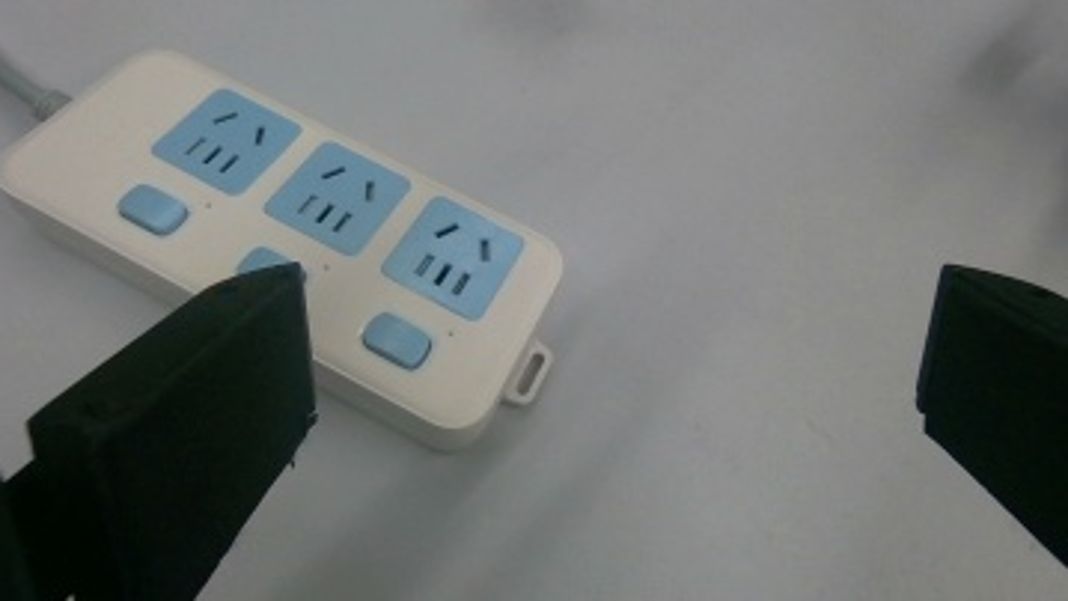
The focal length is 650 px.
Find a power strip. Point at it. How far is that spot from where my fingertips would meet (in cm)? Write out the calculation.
Where the fingertips would meet: at (611, 287), depth: about 11.4 cm
Power strip: at (284, 233), depth: about 19.4 cm
Ahead = object depth - fingertip depth = 19.4 - 11.4 = 8.0 cm
Right of the fingertips: about -9.2 cm
Down from the fingertips: about -1.1 cm
Total distance = sqrt(ahead^2 + right^2 + down^2) = sqrt(8.0^2 + (-9.2)^2 + (-1.1)^2) = 12.2 cm
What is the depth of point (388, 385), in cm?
17.7
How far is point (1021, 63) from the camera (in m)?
0.36
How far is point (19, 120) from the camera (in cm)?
23.0
